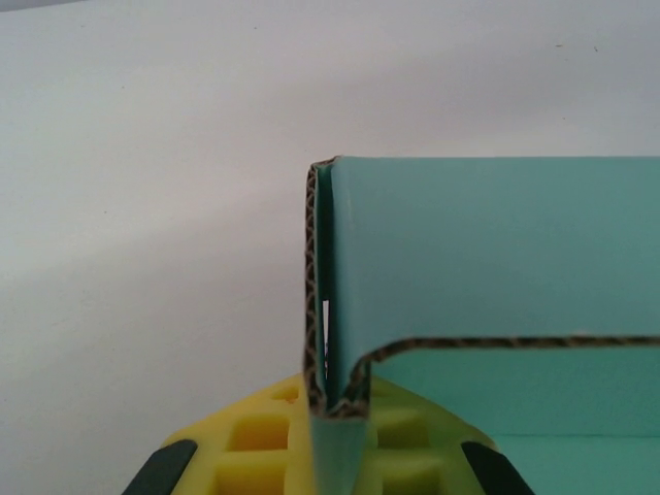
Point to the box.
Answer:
[495,258]

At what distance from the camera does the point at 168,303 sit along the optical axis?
0.160 meters

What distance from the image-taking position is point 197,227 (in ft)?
0.611

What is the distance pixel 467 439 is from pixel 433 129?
20.8cm

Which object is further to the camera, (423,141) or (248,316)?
(423,141)

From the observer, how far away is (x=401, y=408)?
7.4 cm

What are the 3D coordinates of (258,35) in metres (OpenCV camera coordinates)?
(-0.053, -0.165, 0.314)

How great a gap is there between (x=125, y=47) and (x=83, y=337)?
0.784 ft

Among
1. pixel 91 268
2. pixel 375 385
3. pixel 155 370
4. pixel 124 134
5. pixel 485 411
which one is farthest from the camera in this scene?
pixel 124 134

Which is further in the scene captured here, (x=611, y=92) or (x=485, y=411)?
(x=611, y=92)

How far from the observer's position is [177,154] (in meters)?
0.219

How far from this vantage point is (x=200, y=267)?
0.172 meters

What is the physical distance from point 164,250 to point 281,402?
12.1 centimetres

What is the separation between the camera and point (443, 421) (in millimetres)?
70

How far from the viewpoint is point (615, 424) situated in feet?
0.394

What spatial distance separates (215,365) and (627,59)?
36.7 centimetres

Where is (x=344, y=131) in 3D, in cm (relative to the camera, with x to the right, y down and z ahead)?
(1.1, -6.8, 23.7)

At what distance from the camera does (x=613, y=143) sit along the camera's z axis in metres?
0.238
